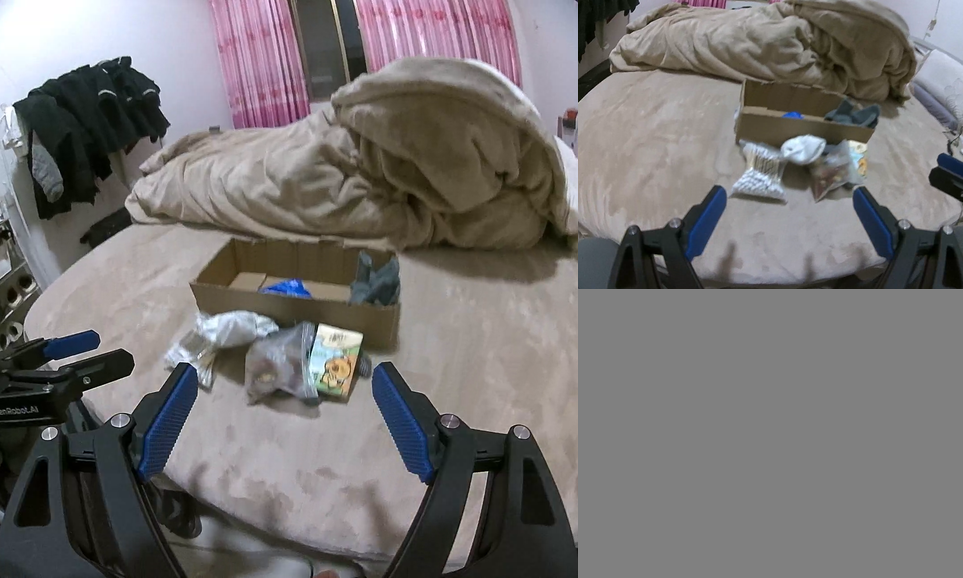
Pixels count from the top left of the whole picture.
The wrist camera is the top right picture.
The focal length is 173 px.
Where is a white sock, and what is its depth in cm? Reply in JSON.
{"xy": [803, 149], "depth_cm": 21.1}
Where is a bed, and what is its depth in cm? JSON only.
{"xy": [649, 143], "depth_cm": 22.6}
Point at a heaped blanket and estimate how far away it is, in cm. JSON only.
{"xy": [761, 39], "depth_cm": 39.8}
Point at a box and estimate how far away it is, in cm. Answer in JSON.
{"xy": [803, 128], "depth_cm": 27.0}
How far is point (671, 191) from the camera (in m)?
0.188
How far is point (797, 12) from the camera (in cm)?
46.0
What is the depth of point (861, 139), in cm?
31.9
